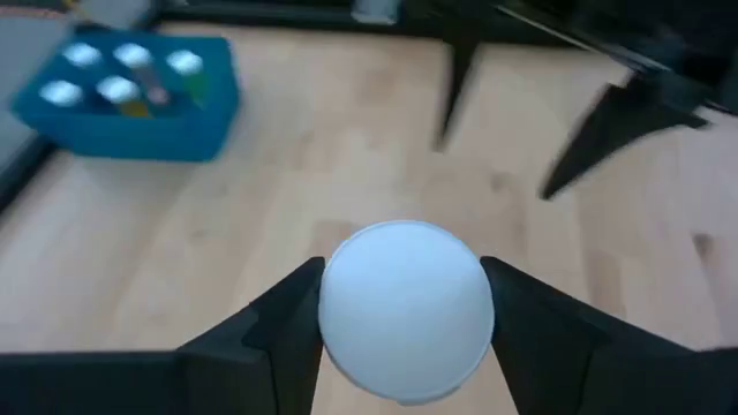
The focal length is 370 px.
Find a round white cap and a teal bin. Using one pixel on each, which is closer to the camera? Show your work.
Round white cap: at (406, 309), depth ≈ 9.2 cm
Teal bin: at (182, 134), depth ≈ 34.2 cm
Compare the depths: 9.2 < 34.2
Closer: round white cap
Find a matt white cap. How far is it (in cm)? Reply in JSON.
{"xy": [117, 88], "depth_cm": 35.1}
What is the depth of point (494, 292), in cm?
9.4
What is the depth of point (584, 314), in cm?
7.0
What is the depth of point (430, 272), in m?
0.09
